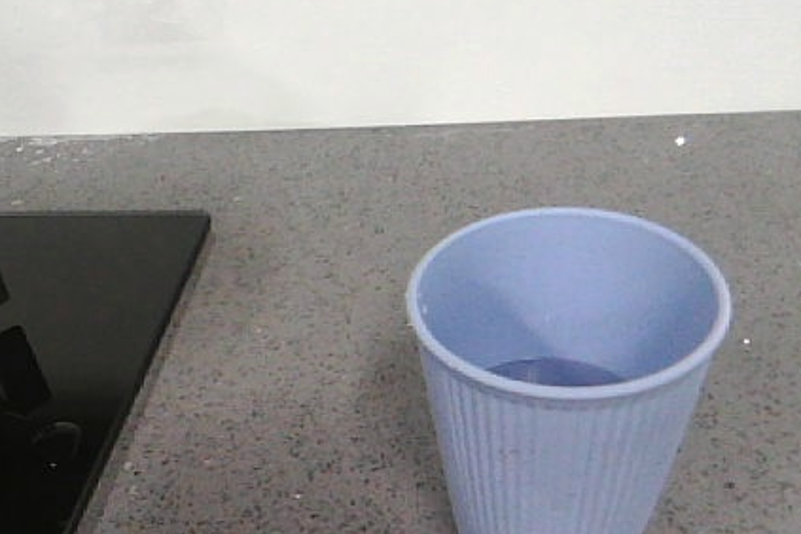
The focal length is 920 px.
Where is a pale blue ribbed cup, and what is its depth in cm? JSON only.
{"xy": [595, 309], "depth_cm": 28.2}
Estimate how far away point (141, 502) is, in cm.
34.9
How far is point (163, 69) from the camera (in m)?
0.55
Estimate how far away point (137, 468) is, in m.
0.36
